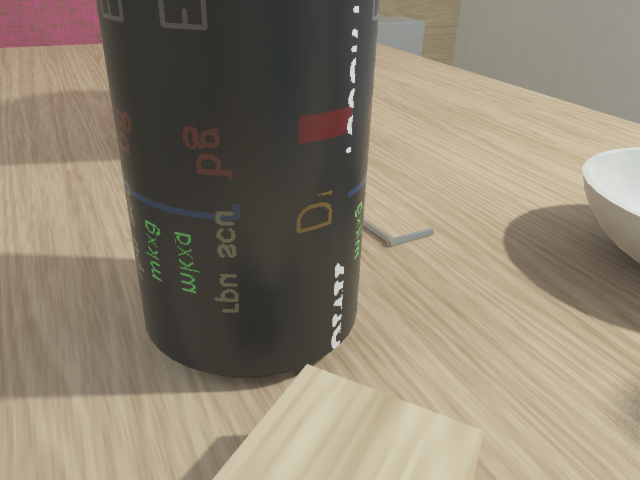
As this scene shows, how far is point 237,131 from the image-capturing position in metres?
0.137

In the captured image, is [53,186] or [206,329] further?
[53,186]

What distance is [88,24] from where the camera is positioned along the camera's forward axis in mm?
712

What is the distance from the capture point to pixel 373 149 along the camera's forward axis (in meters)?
0.388

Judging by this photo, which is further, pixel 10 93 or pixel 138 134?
pixel 10 93

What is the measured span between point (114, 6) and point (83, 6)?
26.20 inches

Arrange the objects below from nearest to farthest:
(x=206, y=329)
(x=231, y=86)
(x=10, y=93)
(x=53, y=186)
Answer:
(x=231, y=86)
(x=206, y=329)
(x=53, y=186)
(x=10, y=93)

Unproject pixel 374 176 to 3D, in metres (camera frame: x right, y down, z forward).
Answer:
(0.034, -0.040, 0.344)

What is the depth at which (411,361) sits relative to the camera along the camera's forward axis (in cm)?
19.3

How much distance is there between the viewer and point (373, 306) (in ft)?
0.726

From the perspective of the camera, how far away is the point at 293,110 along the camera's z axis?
13.8 cm

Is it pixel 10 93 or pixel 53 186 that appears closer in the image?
pixel 53 186

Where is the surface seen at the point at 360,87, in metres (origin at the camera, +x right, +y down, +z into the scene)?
(0.011, -0.042, 0.152)

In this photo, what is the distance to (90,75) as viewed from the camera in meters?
0.564

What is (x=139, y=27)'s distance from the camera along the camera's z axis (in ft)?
0.429

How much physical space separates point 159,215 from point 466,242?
165 millimetres

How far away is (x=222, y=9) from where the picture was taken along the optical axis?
0.406ft

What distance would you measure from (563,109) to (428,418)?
17.42 inches

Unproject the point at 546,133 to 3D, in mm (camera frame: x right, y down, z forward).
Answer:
(178, -84, 433)

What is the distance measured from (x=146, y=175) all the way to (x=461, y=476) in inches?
4.29

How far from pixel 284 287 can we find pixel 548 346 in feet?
0.345

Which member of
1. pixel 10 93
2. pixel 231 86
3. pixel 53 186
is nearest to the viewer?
pixel 231 86

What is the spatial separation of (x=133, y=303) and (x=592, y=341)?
0.176 metres
